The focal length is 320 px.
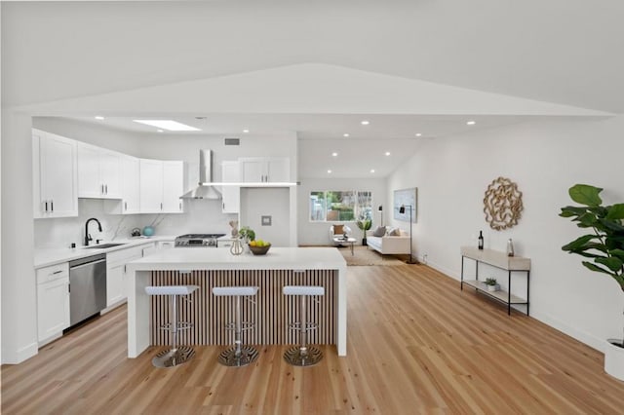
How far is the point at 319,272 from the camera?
3617 millimetres

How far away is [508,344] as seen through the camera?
3557 millimetres

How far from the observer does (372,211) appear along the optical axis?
1133cm

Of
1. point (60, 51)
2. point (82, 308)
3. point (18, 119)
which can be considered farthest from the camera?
point (82, 308)

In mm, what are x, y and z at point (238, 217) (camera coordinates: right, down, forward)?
(-1404, 195, 6113)

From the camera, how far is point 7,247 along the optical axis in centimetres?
308

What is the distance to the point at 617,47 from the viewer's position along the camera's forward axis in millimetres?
2307

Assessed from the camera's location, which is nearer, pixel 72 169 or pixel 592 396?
pixel 592 396

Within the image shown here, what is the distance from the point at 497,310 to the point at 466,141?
3.07m

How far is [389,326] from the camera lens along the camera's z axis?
4.08m

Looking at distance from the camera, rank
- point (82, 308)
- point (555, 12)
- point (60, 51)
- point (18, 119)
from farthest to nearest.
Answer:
point (82, 308) → point (18, 119) → point (60, 51) → point (555, 12)

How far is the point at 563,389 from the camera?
274 cm

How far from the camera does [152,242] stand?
5.37 metres

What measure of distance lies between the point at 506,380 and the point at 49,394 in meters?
3.92

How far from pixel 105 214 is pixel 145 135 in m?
1.71

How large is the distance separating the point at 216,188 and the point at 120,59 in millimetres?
3406

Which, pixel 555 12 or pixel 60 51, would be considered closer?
pixel 555 12

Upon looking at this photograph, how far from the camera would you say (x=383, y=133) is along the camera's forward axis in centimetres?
664

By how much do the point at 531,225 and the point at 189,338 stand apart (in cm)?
467

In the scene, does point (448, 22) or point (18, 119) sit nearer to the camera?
point (448, 22)

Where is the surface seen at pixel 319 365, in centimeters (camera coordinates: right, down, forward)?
(7, 154, 312)

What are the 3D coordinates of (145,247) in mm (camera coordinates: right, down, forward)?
(-2710, 660, 5227)

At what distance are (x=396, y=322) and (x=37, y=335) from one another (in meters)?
4.06
